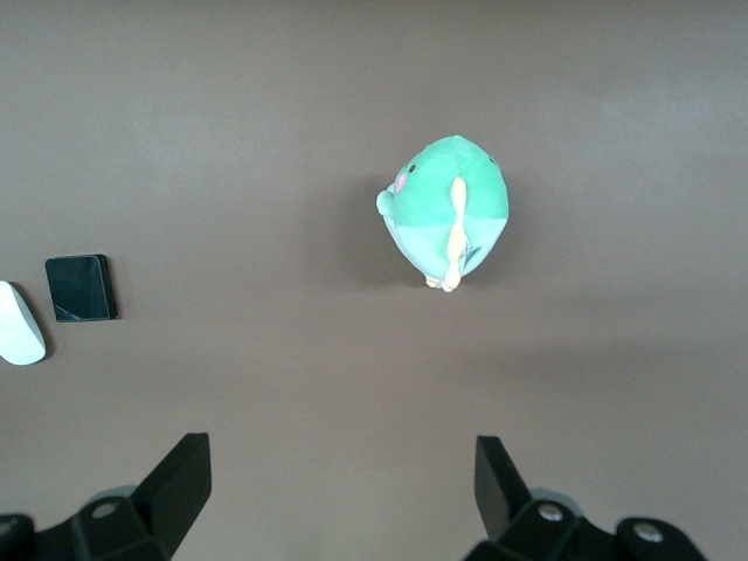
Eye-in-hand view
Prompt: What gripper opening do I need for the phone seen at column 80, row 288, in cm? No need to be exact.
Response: 8

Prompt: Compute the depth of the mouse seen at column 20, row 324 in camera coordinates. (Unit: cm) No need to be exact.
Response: 59

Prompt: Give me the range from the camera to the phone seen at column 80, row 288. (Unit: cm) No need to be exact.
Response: 57

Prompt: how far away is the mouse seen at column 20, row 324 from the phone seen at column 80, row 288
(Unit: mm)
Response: 100

